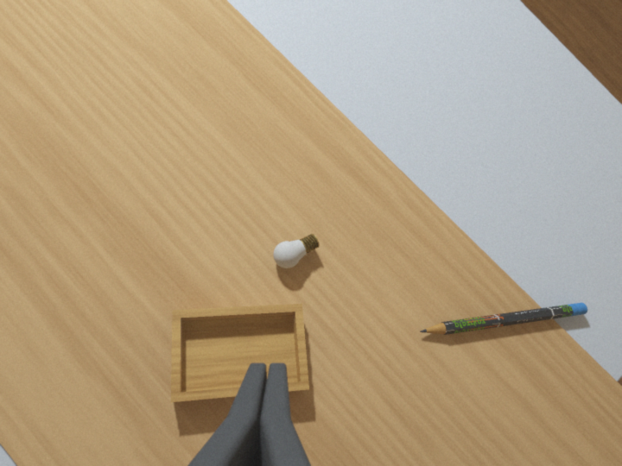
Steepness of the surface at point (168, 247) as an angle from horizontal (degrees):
0
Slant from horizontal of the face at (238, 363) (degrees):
0
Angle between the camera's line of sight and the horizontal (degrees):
66
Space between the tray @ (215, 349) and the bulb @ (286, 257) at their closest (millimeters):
28
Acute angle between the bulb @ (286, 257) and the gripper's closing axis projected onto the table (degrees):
31
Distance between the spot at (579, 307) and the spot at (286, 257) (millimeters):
240
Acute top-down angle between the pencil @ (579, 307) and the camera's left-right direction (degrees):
9
